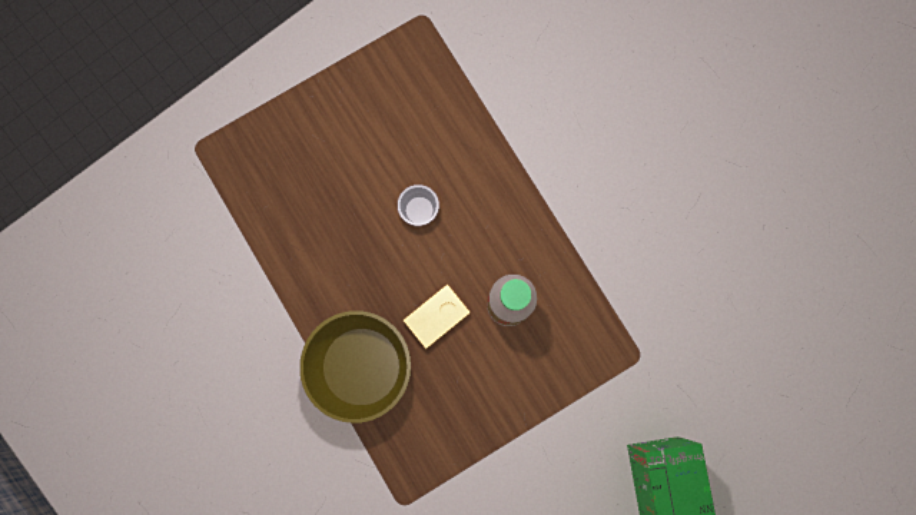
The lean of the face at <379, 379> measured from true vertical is 90°.
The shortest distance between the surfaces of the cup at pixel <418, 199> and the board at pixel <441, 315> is 7.1 centimetres.
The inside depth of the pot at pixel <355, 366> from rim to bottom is 5.5 centimetres.
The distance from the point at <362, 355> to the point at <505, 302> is 19.8 centimetres.
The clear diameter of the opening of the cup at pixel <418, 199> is 4.0 centimetres.
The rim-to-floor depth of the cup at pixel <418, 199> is 2.9 centimetres.
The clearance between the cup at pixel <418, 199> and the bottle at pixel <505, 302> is 10.0 centimetres.
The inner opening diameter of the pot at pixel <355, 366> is 10.8 centimetres.
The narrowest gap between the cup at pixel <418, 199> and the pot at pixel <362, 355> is 10.8 centimetres.
